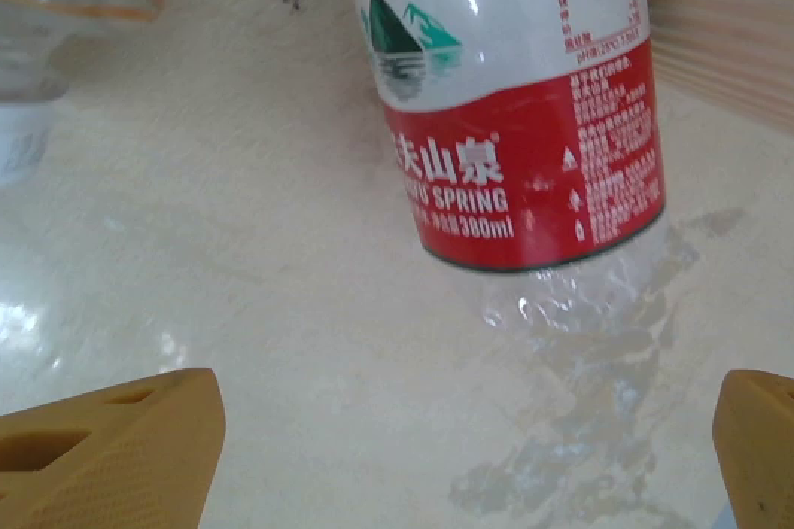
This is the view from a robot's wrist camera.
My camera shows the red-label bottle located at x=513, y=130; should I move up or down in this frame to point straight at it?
up
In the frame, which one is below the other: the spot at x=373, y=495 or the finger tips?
the spot at x=373, y=495
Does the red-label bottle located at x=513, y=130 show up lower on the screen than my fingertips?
no
